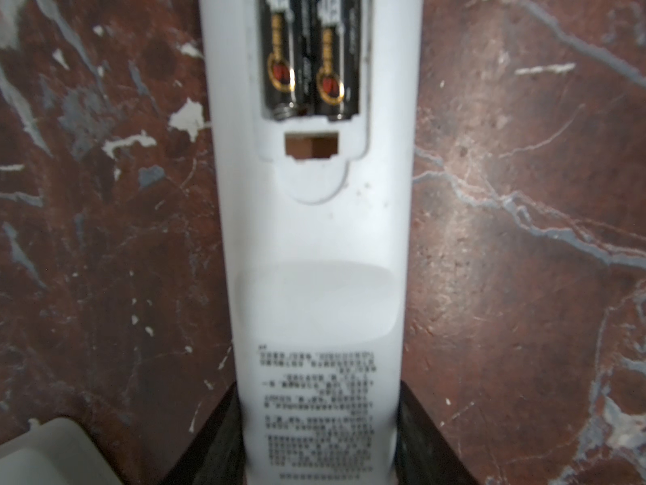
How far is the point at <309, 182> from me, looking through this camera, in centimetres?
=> 6.3
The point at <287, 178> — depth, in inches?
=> 2.5
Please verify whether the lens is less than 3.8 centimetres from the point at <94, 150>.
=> No.
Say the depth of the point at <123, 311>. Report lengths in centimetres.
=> 9.4
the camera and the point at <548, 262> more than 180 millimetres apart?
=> No.
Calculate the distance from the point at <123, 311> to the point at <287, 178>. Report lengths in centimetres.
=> 7.7
